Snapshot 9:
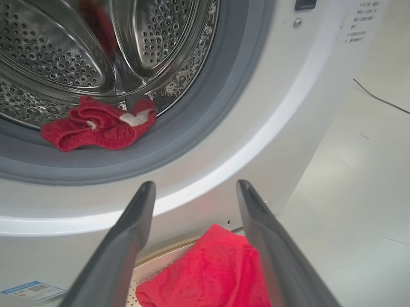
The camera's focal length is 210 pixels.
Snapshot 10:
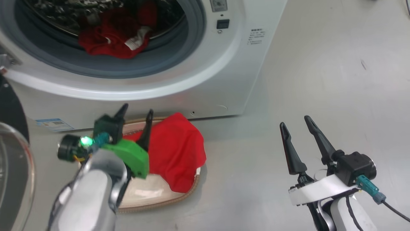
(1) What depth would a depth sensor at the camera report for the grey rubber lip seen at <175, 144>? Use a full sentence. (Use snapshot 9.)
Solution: Seen from the camera, the grey rubber lip seen at <175, 144> lies at a depth of 229 millimeters.
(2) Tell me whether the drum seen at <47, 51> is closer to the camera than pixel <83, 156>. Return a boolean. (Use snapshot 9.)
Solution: false
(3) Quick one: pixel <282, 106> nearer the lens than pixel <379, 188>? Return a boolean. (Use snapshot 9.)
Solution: true
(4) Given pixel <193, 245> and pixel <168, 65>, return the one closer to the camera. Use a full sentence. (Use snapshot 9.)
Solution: From the camera's viewpoint, the closer of pixel <193, 245> and pixel <168, 65> is pixel <193, 245>.
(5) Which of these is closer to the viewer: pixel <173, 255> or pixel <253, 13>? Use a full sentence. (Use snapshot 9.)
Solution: Comparing pixel <173, 255> with pixel <253, 13>, the nearer to the camera is pixel <253, 13>.
